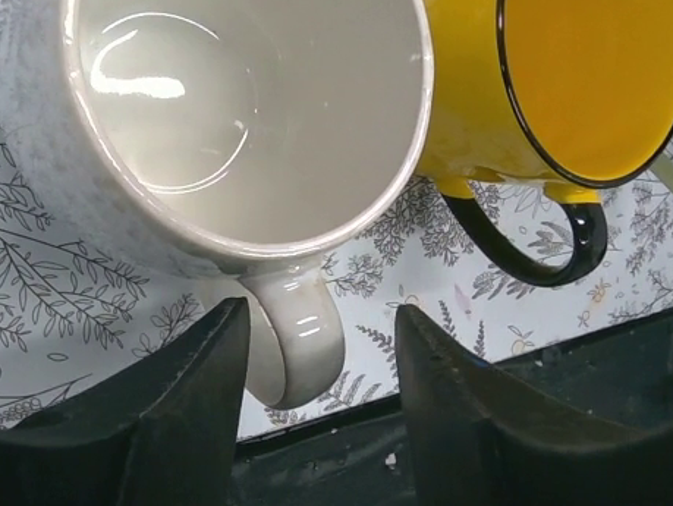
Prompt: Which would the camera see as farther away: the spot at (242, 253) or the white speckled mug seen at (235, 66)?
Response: The white speckled mug seen at (235, 66).

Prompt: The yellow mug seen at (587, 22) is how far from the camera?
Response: 20.1 centimetres.

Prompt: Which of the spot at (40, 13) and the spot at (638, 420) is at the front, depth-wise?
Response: The spot at (40, 13).

